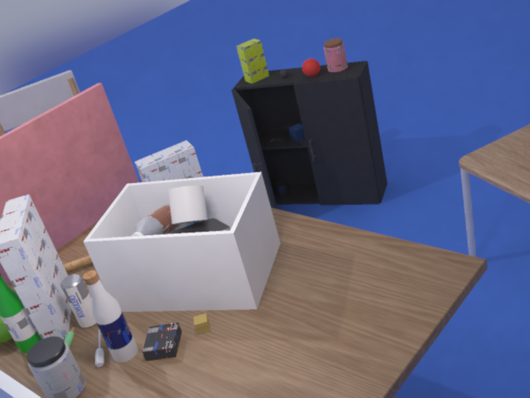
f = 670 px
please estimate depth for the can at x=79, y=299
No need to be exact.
1.6 m
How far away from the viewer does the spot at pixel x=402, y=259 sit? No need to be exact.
1.6 m
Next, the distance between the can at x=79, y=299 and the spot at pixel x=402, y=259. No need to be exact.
0.8 m
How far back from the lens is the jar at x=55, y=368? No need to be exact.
1.4 m
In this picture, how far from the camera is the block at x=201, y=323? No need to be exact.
1.5 m
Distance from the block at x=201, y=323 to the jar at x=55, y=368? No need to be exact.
0.3 m
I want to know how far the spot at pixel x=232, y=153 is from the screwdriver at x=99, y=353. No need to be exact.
2.5 m
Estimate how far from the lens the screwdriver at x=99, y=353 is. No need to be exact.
1.5 m
